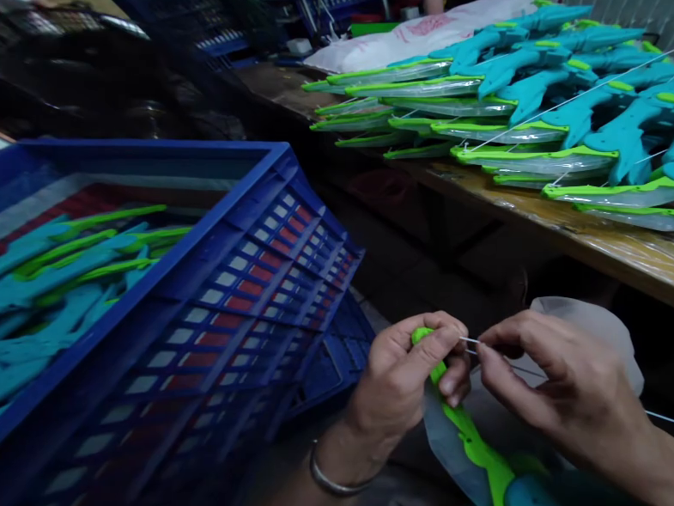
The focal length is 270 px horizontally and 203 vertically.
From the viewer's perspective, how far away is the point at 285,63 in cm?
104.3

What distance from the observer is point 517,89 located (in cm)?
30.3

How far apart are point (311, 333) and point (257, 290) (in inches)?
9.34

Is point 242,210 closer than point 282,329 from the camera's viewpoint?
Yes

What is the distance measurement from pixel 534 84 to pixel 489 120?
88 mm

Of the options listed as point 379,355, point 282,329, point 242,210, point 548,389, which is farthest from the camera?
point 282,329

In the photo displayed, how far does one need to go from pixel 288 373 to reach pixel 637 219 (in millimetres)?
679

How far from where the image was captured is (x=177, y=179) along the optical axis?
2.089 ft

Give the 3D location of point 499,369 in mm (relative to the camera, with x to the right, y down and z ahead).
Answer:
(107, 104, 168)

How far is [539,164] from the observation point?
0.854 feet

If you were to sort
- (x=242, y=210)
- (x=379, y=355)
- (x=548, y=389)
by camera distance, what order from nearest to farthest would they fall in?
(x=548, y=389) → (x=379, y=355) → (x=242, y=210)

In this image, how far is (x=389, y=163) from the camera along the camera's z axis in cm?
53.8

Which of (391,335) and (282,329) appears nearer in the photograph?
(391,335)

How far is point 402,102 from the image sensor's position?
34.9 centimetres

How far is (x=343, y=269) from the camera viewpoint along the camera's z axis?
0.712 meters

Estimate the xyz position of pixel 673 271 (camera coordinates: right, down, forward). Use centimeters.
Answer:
(39.1, 3.5, 22.2)

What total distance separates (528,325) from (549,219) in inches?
10.40

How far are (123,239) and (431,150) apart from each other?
2.231 ft

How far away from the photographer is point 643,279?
0.243 meters

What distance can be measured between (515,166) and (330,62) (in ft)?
2.520

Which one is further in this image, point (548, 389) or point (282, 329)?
point (282, 329)

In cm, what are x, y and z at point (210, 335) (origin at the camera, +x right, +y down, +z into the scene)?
(-15.0, 13.7, 44.0)

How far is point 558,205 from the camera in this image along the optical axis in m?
0.319
